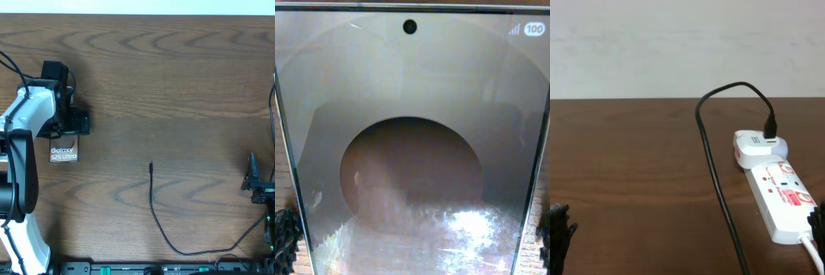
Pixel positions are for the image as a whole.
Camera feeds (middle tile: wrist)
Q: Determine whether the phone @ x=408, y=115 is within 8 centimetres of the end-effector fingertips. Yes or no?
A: Yes
